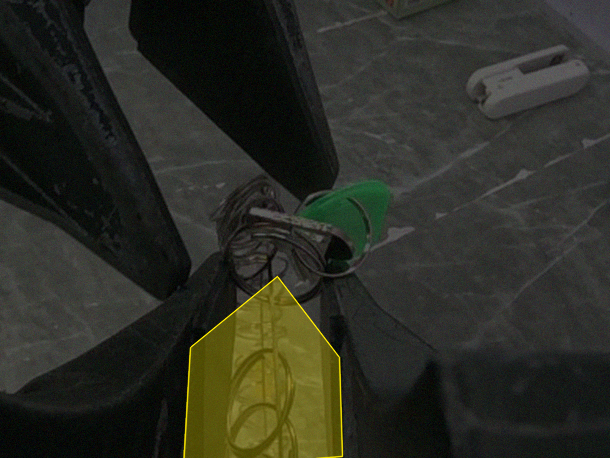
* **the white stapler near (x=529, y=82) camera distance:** 504 millimeters
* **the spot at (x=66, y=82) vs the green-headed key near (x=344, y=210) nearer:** the spot at (x=66, y=82)
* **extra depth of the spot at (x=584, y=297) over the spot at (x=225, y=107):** 271 millimeters
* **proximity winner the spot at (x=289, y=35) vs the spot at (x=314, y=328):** the spot at (x=289, y=35)
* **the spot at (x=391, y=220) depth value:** 453 millimeters
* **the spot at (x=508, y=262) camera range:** 438 millimeters
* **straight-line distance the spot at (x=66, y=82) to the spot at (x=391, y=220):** 368 millimeters
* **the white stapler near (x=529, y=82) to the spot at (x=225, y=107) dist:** 417 millimeters
